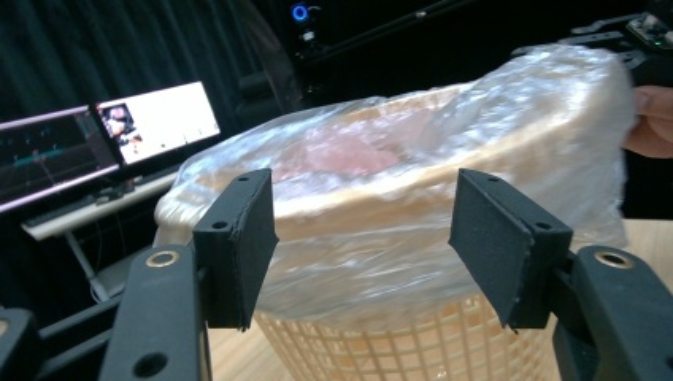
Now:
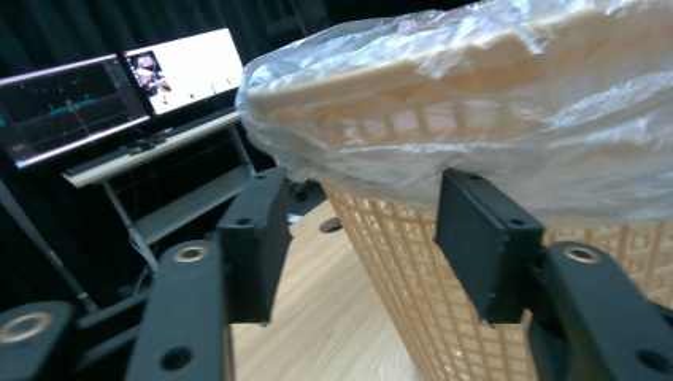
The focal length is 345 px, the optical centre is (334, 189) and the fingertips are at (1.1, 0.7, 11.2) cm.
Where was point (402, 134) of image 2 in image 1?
[278, 221]
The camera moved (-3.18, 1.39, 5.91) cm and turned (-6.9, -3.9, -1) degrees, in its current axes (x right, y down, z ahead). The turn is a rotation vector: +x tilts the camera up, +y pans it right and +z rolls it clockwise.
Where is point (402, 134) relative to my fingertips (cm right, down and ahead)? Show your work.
Match in image 1: (278, 221)
Lens distortion: small
Without the rotation = (278, 221) rotated by (6.9, 3.9, 1) degrees = (302, 178)
Shift in x = 302 - 402 = -100 px
Pixels from centre = 302 - 334 = -32 px
Depth = (focal length · move right - pixels from centre · move ahead) / shift = (345 · (-3.18) - (-32) · 5.91) / (-100) = (-1097.1 - (-189.12)) / (-100) = -907.98 / (-100) = 9.1 cm
Right of the camera = (x - centre x) · depth / focal length = (402 - 334) · 9.1 / 345 = 1.8 cm
Down from the camera = (y - centre y) · depth / focal length = (134 - 189) · 9.1 / 345 = -1.5 cm
From the fingertips = (right, down, depth) - fingertips = (1.8, -1.5, 9.1) - (1.1, 0.7, 11.2) = (0.7, -2.2, -2.1) cm
Would the fingertips close on that exact spot? no
